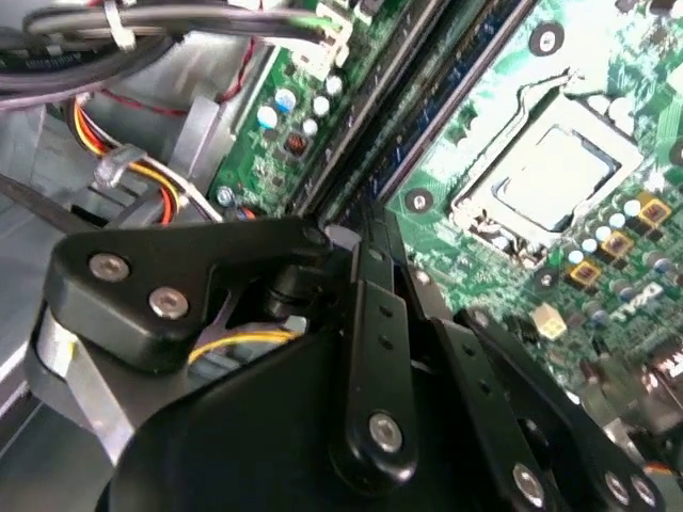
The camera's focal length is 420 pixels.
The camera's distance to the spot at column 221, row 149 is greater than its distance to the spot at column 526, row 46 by 35 millimeters.
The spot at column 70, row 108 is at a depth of 136 millimeters.
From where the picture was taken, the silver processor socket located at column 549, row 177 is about 170 millimeters away.
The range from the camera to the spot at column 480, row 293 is 209 millimeters.
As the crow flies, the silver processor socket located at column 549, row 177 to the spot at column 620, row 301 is 84 millimeters.
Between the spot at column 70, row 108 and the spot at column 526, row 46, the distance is 157 millimeters.
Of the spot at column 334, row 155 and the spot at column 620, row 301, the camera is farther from the spot at column 620, row 301.
